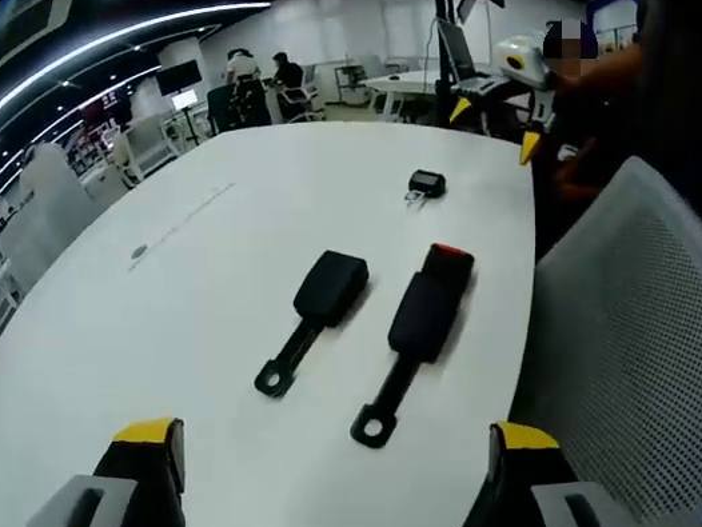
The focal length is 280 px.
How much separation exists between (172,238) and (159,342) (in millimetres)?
247

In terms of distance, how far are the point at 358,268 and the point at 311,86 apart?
14.468ft

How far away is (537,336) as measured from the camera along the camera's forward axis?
241mm

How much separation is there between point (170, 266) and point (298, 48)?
4985 millimetres

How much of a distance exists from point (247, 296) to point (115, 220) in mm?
663

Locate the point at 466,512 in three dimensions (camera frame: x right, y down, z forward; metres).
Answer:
(0.088, 0.175, 0.130)

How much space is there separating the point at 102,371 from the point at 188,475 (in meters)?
0.214

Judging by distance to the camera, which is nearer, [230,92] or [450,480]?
[450,480]

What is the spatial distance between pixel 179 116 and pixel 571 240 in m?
4.385

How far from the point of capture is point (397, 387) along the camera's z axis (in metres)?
0.215

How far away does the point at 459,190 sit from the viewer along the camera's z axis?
431 mm

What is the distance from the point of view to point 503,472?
6.0 centimetres

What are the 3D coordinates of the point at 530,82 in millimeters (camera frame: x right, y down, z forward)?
(248, -253, 268)

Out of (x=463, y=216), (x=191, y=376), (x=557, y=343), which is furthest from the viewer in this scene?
(x=463, y=216)

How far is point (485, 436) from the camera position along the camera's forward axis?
0.566ft

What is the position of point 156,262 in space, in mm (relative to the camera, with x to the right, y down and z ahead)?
(-330, -9, 400)

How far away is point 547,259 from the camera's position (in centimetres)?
28.4

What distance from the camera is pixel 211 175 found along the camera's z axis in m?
0.652

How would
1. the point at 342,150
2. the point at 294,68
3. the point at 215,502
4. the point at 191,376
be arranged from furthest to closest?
1. the point at 294,68
2. the point at 342,150
3. the point at 191,376
4. the point at 215,502

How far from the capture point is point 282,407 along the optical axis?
213 mm

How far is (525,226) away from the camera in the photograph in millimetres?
349

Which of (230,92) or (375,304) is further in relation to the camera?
(230,92)

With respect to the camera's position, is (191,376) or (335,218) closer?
(191,376)
